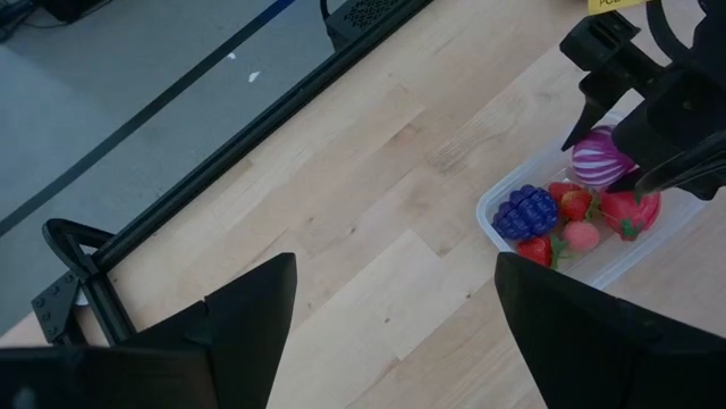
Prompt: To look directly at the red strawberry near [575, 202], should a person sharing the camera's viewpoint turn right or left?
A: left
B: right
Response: B: right

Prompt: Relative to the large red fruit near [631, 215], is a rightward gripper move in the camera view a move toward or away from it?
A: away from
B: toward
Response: B: toward

